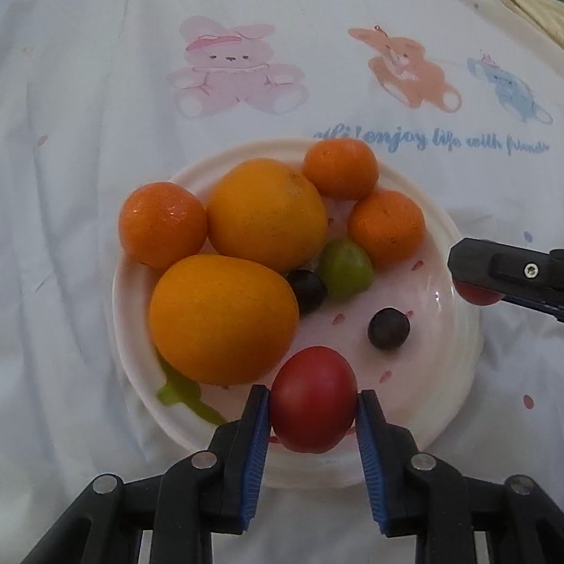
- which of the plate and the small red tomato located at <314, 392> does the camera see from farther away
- the plate
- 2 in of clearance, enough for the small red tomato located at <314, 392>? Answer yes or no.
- yes
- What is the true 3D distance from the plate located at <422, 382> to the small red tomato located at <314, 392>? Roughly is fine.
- approximately 3 in
